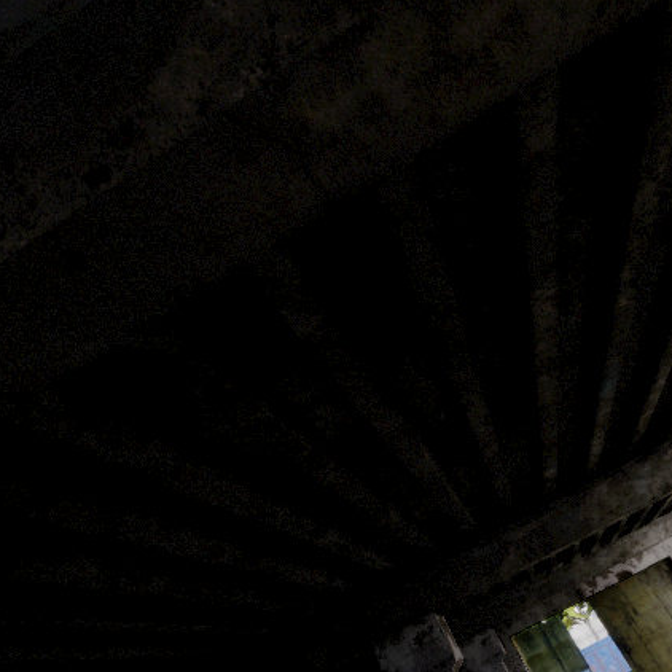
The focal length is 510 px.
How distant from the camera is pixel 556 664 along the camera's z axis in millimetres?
15016

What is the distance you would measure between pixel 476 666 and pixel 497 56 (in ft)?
39.0

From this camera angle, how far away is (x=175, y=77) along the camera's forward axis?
2.93ft

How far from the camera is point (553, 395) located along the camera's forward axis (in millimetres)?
3622

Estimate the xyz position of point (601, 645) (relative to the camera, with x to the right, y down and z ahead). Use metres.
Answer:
(16.65, 19.56, 28.96)

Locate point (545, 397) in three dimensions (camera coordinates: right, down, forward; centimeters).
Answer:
(151, 47, 359)

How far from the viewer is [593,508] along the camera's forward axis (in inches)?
216

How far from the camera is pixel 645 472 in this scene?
5.46 m

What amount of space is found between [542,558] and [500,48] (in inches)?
231

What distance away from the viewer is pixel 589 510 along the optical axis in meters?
5.48

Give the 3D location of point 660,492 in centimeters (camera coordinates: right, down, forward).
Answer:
(363, 179, 538)

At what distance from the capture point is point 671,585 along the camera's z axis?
14.3 meters

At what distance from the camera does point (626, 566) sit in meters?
14.8

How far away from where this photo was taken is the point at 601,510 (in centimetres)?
546
